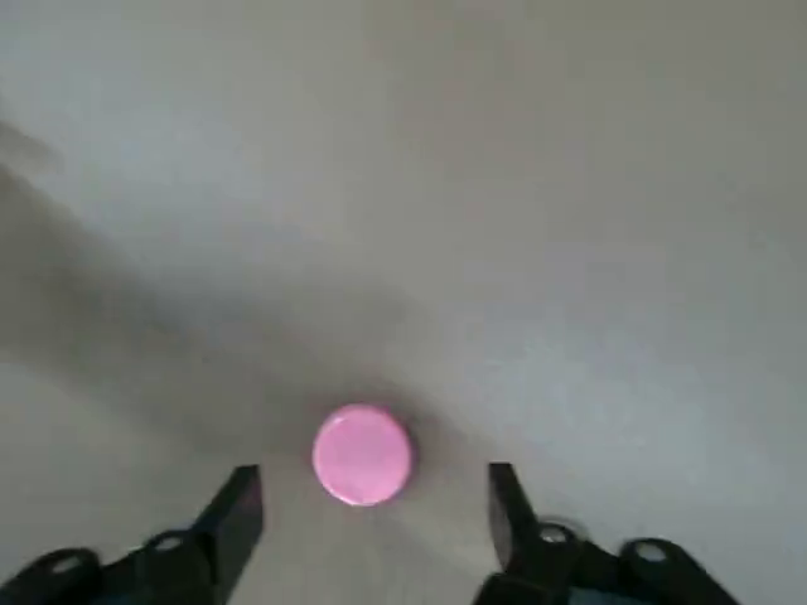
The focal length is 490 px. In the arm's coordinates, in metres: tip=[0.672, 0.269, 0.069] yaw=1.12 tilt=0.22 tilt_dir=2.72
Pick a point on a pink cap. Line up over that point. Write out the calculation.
Pink cap: pixel (363, 454)
Where the gripper would land: (386, 446)
Gap right in the picture ≈ -0.009 m
Gap up in the picture ≈ -0.003 m
Picture right, in the arm's axes = (cos(yaw), sin(yaw)) = (cos(1.12), sin(1.12)) = (0.436, 0.900)
Picture up, in the arm's axes = (-sin(yaw), cos(yaw)) = (-0.900, 0.436)
Move = gap right × picture right + gap up × picture up = -0.009 × (0.436, 0.900) + (-0.003) × (-0.900, 0.436) = (-0.001, -0.009) m
Goal = tip + move = (0.672, 0.269) + (-0.001, -0.009) = (0.671, 0.260) m
Length of the move = √((-0.001)² + (-0.009)²) = 0.009 m
Already lined up (within 0.02 m)? 0.009 < 0.02, so yes
